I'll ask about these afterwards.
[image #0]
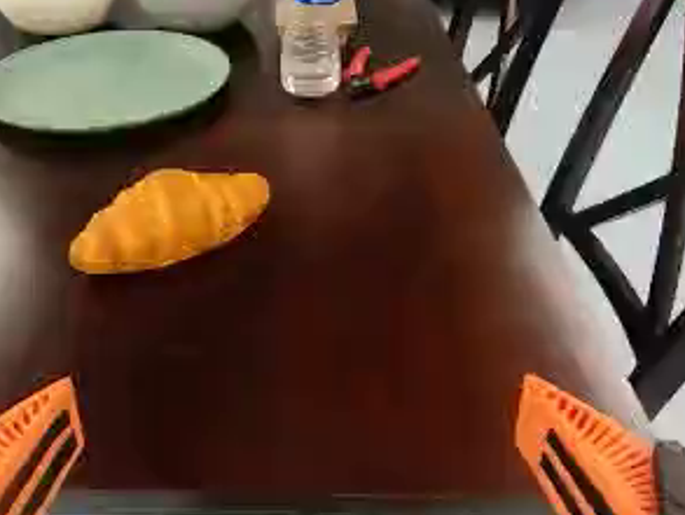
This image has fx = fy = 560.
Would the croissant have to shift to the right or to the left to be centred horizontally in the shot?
Right.
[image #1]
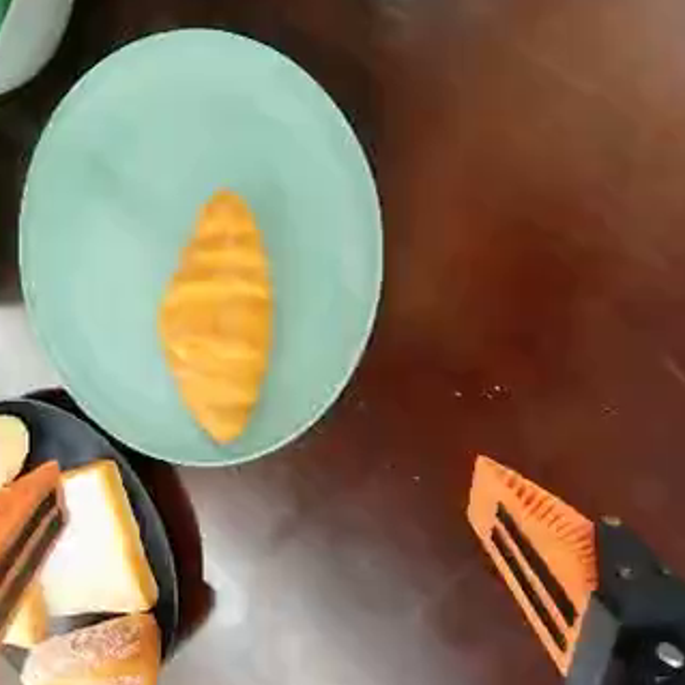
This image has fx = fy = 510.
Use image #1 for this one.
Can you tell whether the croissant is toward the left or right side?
Left.
